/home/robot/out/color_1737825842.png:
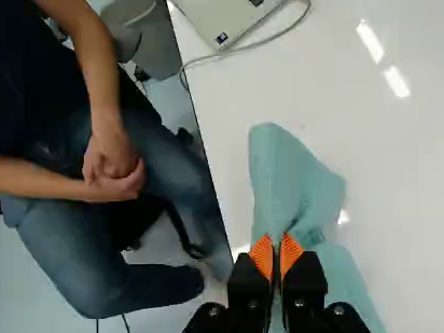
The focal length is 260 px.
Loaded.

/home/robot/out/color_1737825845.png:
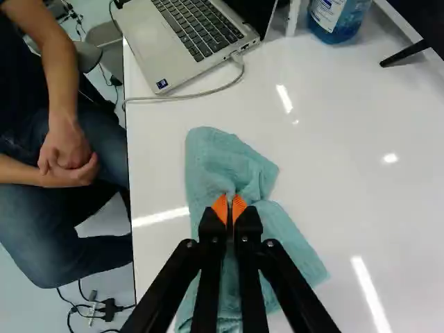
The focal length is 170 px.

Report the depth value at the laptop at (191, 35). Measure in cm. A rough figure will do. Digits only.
32
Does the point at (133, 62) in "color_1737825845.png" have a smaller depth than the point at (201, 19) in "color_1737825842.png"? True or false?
True.
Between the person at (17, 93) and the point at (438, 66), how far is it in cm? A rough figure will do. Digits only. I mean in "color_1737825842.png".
79
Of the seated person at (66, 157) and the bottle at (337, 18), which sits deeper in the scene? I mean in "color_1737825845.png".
seated person
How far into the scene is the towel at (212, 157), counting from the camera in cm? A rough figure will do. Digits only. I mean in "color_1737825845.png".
21
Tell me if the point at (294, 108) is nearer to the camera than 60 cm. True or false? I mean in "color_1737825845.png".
True.
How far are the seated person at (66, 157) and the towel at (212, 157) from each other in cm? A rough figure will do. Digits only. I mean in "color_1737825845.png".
41
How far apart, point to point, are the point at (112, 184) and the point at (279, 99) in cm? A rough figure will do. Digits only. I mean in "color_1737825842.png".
45
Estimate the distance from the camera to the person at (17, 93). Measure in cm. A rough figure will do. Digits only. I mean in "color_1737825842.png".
66
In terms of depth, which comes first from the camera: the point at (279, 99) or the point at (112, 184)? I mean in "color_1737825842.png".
point at (279, 99)
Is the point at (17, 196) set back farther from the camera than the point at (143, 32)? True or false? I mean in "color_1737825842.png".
False.
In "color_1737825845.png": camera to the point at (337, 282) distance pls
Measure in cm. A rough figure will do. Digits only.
18
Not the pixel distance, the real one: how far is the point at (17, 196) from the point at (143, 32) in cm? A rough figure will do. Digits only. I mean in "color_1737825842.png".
111
